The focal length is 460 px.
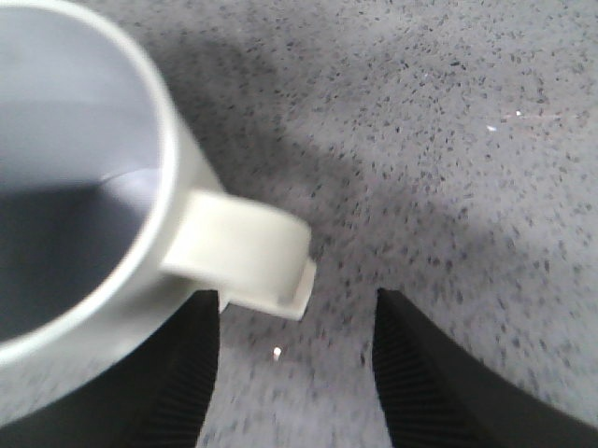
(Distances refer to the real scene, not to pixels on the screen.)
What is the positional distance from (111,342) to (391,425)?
6.8 cm

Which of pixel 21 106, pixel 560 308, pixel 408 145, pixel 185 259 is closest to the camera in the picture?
pixel 185 259

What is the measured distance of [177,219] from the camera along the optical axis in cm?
9.9

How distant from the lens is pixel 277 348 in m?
0.175

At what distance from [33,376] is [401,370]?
0.154 m

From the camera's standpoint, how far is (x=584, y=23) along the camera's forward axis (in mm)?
207

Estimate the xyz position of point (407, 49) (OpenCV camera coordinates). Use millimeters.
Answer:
(50, -73, 207)

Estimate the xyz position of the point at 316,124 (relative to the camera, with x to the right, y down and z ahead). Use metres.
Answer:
(0.009, -0.039, 0.200)

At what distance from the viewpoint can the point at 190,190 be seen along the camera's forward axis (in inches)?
4.07

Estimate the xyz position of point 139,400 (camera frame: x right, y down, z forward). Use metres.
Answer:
(-0.023, 0.027, 0.067)

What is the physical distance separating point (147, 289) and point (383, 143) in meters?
0.125

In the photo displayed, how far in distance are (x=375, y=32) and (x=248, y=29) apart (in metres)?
0.058

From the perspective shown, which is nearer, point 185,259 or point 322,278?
point 185,259

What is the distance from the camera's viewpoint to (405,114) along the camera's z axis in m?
0.199

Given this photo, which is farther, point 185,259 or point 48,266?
point 48,266

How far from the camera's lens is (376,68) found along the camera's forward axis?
0.674ft

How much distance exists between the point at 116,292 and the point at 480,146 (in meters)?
0.158

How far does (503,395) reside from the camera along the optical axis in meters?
0.071

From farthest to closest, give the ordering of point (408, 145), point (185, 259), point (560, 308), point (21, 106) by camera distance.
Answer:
point (408, 145) > point (560, 308) > point (21, 106) > point (185, 259)

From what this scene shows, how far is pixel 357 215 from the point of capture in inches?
7.39

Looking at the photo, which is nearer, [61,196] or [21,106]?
[21,106]

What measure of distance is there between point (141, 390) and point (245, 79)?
6.36 inches

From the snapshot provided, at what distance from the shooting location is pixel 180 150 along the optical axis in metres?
0.098
